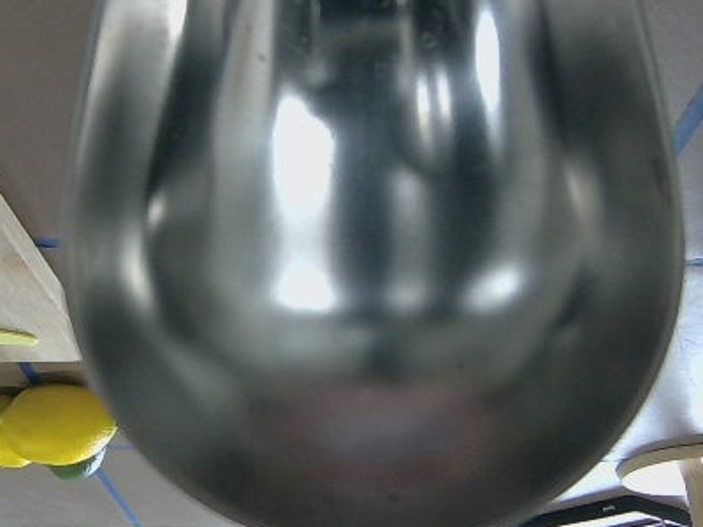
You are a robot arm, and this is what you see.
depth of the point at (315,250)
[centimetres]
11.3 centimetres
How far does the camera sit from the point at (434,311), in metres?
0.114 metres
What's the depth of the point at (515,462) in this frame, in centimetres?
11.8 centimetres
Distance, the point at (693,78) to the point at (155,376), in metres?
0.317 metres
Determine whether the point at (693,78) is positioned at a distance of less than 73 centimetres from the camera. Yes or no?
yes
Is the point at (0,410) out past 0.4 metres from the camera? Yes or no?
yes
